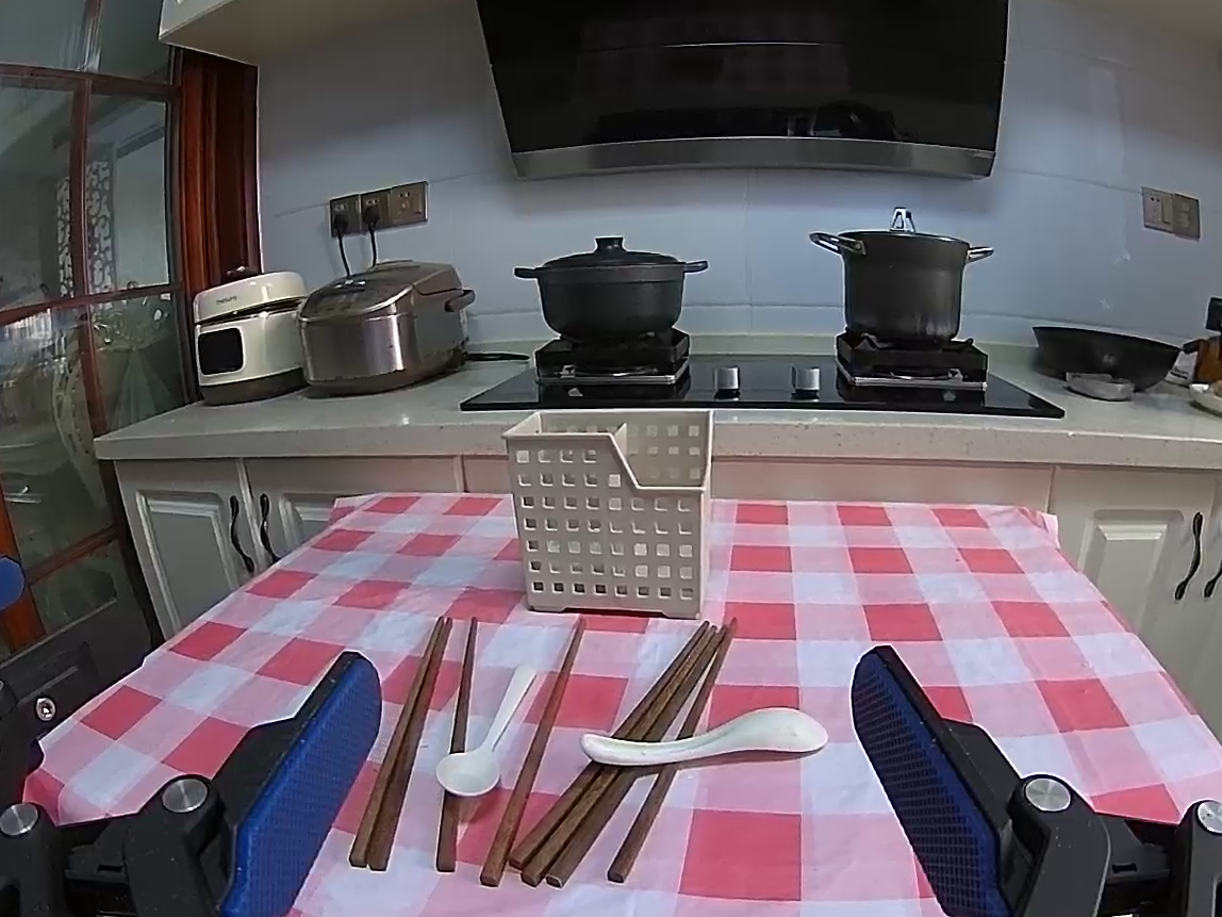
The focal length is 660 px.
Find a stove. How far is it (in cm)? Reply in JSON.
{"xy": [651, 371], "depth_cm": 95.2}
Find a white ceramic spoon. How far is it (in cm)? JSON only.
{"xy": [763, 732], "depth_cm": 34.6}
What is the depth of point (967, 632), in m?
0.445
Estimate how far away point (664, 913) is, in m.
0.249
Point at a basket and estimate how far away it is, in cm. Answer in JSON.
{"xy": [610, 491], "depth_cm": 47.8}
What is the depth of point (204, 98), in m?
1.196
